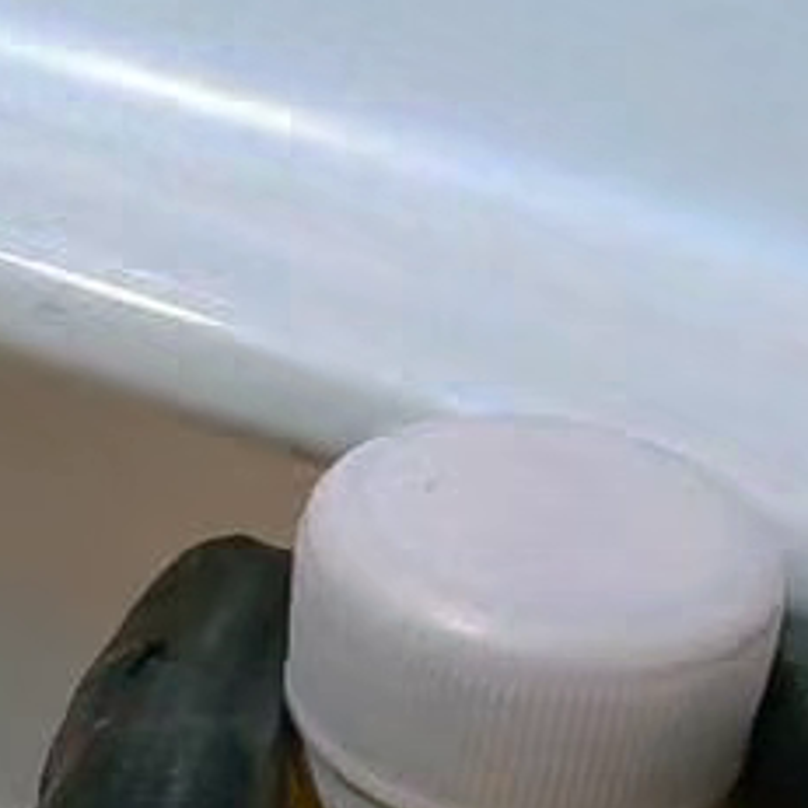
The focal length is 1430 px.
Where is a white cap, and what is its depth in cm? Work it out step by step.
Position in the image: (536, 603)
Edge pixels: (292, 637), (759, 682)
Size in the image = √((759 − 292)² + (682 − 637)²) = 469 px
True size ≈ 2.5 cm
Depth = focal length × true size / size in the image = 1430 × 2.5 / 469 = 7.6 cm
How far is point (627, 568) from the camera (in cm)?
7.7
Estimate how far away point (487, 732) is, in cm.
7.3
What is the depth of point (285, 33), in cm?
13.5
